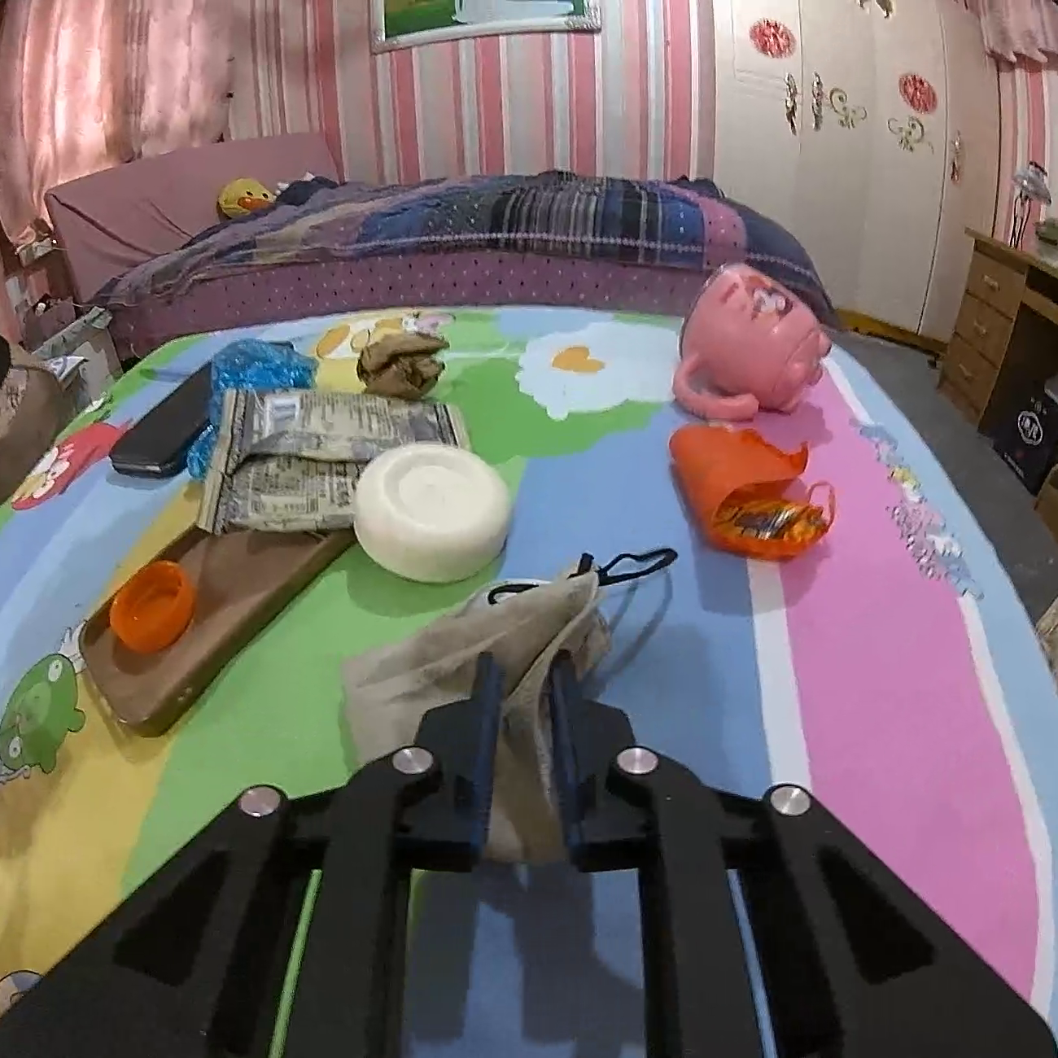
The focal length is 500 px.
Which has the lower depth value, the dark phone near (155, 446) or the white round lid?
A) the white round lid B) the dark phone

A

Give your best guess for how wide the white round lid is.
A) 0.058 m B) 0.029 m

A

